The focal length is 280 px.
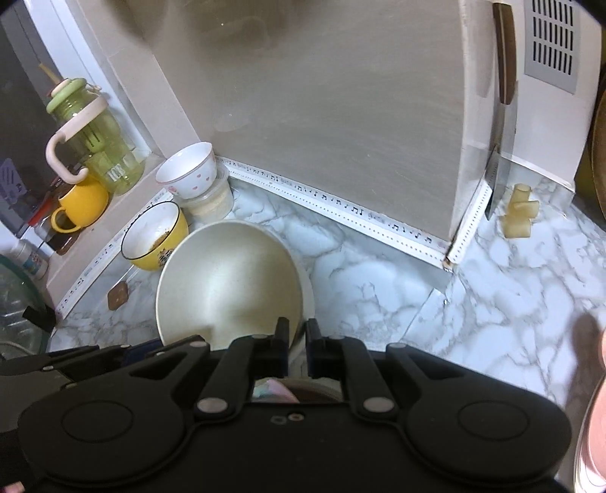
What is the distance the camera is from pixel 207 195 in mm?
443

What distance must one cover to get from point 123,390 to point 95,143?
0.498 meters

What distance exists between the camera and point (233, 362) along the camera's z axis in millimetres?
79

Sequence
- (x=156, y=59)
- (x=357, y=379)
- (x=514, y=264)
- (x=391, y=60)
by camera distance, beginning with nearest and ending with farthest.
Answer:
(x=357, y=379) → (x=391, y=60) → (x=514, y=264) → (x=156, y=59)

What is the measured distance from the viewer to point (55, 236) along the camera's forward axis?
38.2 cm

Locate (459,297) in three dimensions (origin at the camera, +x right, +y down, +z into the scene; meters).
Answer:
(0.196, 0.048, 0.296)

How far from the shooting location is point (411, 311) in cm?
30.7

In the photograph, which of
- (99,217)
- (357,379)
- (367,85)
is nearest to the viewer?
(357,379)

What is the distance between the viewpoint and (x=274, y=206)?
462mm

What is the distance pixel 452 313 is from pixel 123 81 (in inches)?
23.52

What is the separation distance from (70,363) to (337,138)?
0.290 meters

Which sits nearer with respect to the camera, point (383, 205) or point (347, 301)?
point (383, 205)

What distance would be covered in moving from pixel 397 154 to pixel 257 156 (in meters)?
0.241

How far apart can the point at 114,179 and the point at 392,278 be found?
479 mm

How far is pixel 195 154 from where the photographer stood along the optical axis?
463 mm

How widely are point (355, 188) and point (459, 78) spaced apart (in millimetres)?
184

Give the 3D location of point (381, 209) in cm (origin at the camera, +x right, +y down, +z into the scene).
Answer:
(9.4, -5.4, 30.4)

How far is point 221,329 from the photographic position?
197 millimetres

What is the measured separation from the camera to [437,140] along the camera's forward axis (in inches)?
7.28

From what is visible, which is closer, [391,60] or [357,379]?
[357,379]

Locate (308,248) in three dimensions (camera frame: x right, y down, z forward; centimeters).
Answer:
(1.7, -1.2, 40.6)

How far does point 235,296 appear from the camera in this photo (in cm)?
19.9

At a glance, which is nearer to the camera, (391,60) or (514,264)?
(391,60)
